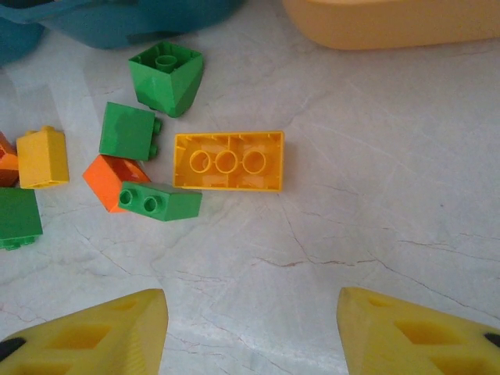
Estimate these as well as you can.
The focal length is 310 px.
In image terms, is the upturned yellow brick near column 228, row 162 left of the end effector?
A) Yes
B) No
A) Yes
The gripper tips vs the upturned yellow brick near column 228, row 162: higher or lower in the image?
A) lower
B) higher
A) lower
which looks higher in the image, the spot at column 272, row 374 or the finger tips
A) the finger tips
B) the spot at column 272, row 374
A) the finger tips
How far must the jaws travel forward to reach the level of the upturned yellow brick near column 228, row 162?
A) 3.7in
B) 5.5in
A) 3.7in
